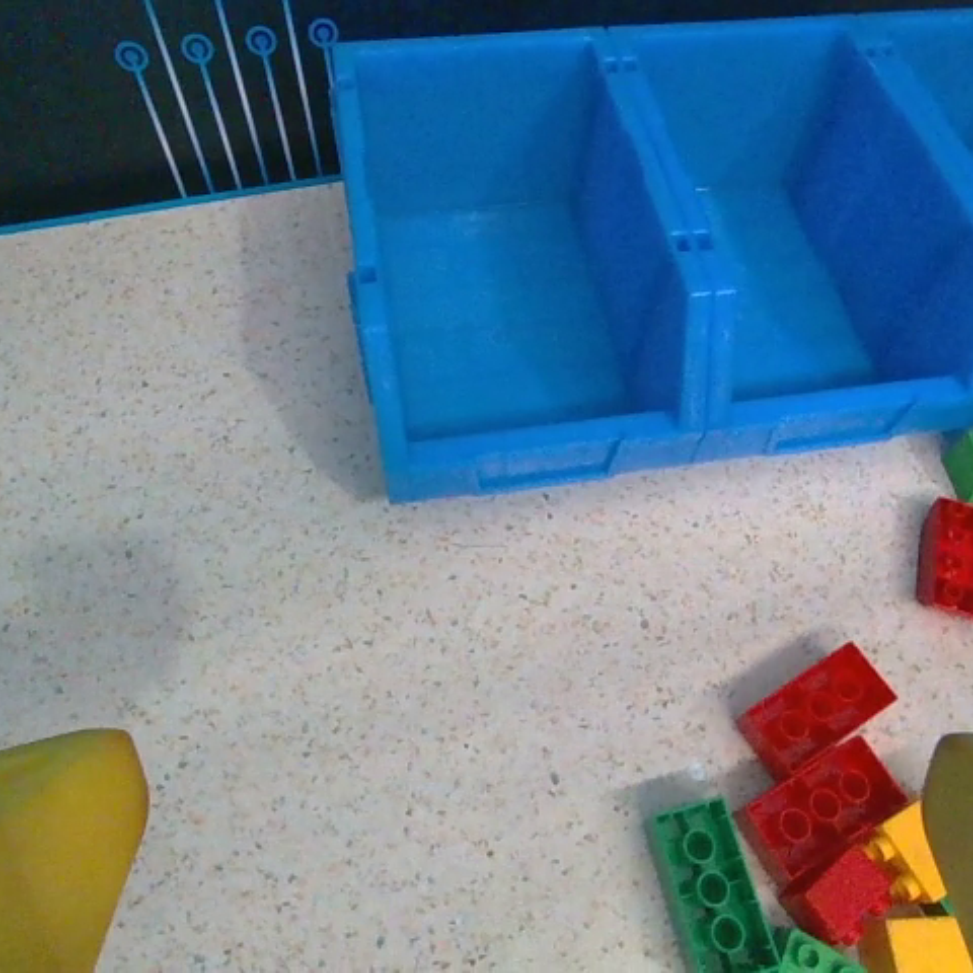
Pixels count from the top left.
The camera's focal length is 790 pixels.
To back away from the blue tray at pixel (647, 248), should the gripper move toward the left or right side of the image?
left
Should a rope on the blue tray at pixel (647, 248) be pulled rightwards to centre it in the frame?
no
